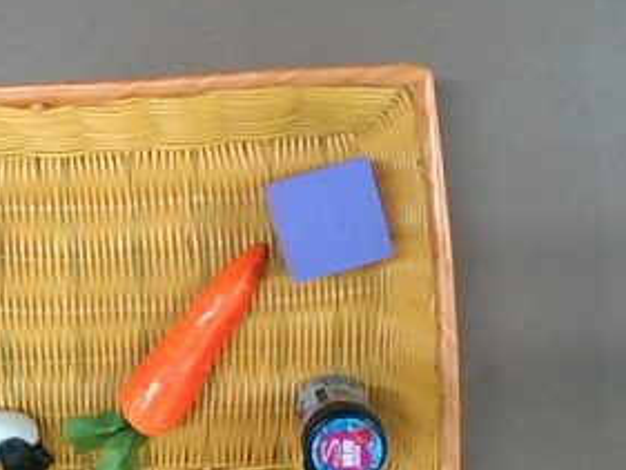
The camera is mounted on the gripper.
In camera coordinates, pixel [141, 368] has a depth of fifty-three centimetres.
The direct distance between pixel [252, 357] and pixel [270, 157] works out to thirteen centimetres.
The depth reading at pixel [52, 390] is fifty-six centimetres.
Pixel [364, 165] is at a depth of fifty-one centimetres.
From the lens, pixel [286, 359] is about fifty-seven centimetres away.
